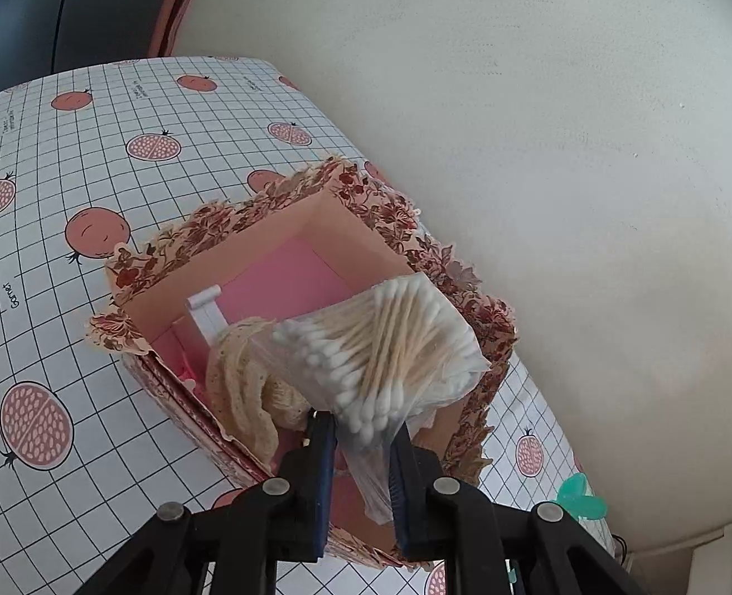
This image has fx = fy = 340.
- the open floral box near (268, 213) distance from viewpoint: 26.3 centimetres
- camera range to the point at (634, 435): 42.7 centimetres
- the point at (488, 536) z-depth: 5.7 centimetres
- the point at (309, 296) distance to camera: 33.8 centimetres
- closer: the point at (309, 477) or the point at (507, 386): the point at (309, 477)
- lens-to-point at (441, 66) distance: 47.5 centimetres
